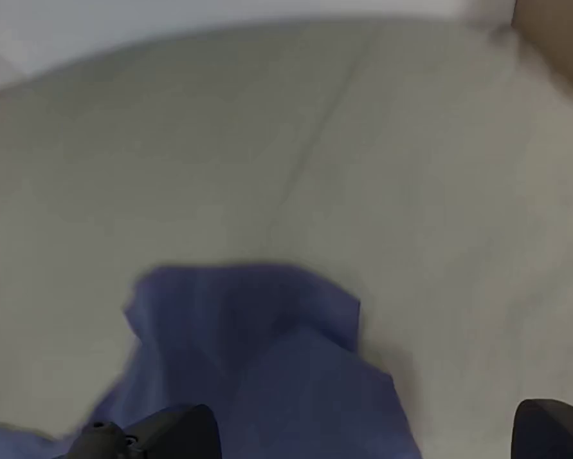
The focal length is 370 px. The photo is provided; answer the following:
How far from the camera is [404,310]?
201mm

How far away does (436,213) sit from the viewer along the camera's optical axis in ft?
0.824

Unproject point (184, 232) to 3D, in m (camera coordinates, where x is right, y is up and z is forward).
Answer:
(-0.078, -0.001, 0.275)

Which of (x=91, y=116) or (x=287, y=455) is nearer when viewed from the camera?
(x=287, y=455)

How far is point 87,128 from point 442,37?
56.4 cm

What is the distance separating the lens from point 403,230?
24.4 centimetres

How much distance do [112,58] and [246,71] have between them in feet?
1.335

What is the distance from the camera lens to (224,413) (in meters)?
0.173

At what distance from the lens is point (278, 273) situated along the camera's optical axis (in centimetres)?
21.6

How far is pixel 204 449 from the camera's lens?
9.8cm

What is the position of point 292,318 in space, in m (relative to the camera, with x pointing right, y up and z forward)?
(0.002, -0.049, 0.199)

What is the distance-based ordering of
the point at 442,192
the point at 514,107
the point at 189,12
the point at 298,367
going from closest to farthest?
the point at 298,367 → the point at 442,192 → the point at 514,107 → the point at 189,12

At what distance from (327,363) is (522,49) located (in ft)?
2.034

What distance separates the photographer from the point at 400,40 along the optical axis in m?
0.520

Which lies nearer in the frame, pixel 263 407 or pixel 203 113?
pixel 263 407

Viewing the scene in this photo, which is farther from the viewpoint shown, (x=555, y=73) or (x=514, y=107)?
(x=555, y=73)

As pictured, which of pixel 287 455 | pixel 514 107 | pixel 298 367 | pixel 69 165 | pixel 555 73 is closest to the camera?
pixel 287 455

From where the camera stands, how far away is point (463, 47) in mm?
493

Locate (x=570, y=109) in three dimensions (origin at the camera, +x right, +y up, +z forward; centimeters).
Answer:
(34.5, 15.9, 34.6)

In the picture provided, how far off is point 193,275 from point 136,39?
2.622 feet

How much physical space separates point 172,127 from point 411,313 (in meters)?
0.328

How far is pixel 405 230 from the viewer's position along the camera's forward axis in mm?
244

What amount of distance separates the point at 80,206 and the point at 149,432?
0.303m
